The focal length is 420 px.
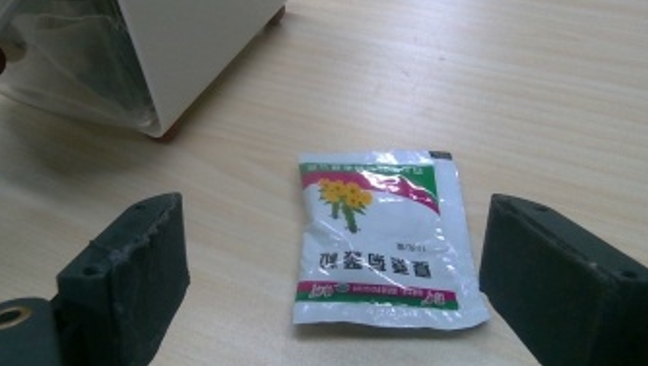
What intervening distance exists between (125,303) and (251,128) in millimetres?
157

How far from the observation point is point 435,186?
18.4cm

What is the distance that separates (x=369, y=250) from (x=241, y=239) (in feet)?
0.17

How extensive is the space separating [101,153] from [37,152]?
3.4 cm

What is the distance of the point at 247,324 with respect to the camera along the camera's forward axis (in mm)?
149

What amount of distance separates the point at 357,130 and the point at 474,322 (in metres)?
0.11

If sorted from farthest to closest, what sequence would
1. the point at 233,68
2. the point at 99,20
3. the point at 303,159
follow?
the point at 233,68 → the point at 303,159 → the point at 99,20

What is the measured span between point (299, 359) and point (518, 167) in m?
0.14

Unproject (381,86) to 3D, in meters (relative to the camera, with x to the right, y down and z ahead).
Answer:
(0.032, -0.054, 0.240)

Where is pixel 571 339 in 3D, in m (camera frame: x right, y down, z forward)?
(0.042, 0.027, 0.073)

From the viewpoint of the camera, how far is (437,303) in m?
0.15

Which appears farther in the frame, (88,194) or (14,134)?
(14,134)

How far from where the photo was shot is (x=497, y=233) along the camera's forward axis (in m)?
0.09

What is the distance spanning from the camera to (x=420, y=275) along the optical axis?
0.16 m

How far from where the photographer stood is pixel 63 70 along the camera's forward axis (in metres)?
0.16

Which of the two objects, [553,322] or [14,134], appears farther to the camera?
[14,134]

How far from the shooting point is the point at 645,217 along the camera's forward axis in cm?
18.8

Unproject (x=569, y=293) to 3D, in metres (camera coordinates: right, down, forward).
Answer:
(0.041, 0.019, 0.074)

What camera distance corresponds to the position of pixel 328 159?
0.19 metres

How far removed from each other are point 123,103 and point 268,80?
0.301 feet

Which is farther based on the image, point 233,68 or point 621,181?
point 233,68

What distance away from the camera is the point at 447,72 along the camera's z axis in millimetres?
251

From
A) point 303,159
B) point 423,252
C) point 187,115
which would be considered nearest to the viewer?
point 423,252
